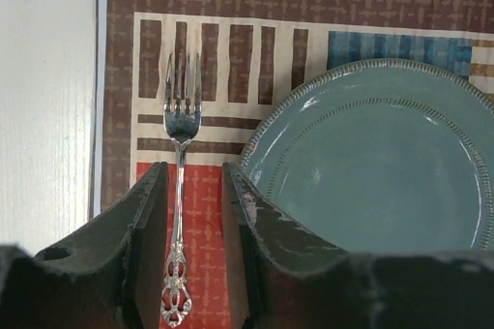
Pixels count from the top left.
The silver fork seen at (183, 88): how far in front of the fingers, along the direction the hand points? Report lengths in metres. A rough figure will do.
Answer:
0.13 m.
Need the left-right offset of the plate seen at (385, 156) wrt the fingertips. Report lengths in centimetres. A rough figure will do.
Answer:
Right: 14 cm.
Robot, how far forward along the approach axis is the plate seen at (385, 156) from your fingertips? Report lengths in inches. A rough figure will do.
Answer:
4 in.
